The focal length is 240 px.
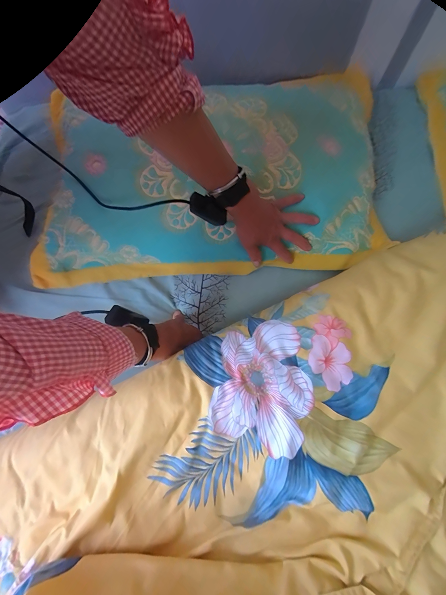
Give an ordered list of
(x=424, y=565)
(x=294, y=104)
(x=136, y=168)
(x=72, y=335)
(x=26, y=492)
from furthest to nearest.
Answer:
(x=294, y=104)
(x=136, y=168)
(x=26, y=492)
(x=424, y=565)
(x=72, y=335)

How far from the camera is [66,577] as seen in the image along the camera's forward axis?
302 millimetres

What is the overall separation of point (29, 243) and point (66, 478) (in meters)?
0.462

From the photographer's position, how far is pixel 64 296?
0.509 meters

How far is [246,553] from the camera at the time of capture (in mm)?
349

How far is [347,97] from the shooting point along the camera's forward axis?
504mm

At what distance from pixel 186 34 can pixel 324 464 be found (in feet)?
1.861

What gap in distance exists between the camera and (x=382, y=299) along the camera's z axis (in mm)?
399

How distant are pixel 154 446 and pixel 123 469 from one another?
0.167 feet

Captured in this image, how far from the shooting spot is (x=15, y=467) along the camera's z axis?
0.366m

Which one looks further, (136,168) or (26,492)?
(136,168)

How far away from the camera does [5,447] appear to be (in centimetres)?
37.9

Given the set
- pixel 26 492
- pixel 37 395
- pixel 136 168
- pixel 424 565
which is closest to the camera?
pixel 37 395

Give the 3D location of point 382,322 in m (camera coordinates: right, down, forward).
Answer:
(0.259, 0.040, 0.395)

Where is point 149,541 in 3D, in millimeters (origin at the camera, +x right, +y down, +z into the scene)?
(-104, 347, 346)

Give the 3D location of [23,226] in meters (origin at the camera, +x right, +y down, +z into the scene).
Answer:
(-0.432, -0.154, 0.527)

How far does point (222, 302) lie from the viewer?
1.670 ft

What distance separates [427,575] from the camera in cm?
31.6

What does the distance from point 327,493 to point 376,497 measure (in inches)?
2.96

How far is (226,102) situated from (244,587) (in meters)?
0.784

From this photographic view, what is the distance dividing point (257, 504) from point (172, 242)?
17.98 inches

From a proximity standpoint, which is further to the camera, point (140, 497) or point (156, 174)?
point (156, 174)

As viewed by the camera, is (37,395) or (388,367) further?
(388,367)
